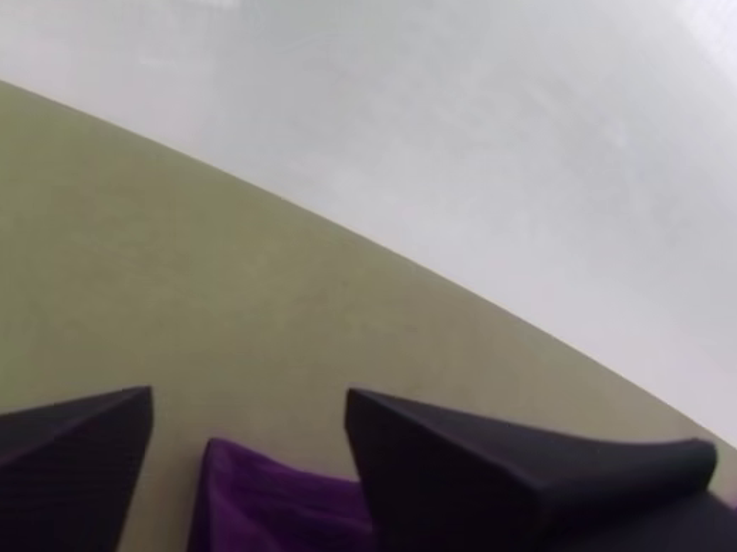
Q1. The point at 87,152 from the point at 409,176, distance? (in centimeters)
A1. 22.5 cm.

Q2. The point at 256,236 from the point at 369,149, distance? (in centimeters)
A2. 15.2 cm.

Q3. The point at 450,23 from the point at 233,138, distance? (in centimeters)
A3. 17.7 cm.

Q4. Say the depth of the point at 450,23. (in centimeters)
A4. 26.4 cm.

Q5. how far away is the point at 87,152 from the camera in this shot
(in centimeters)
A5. 19.3 cm.

